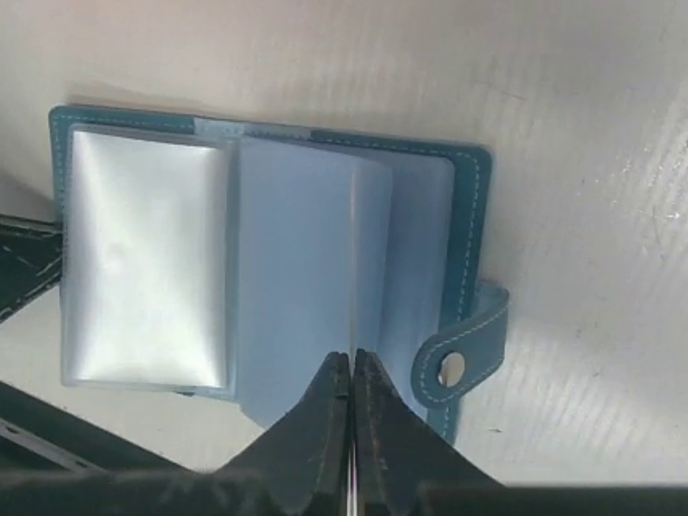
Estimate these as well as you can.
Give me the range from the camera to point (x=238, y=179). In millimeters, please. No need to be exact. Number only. 214
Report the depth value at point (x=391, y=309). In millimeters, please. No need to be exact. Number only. 203
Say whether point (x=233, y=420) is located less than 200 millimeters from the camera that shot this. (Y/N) N
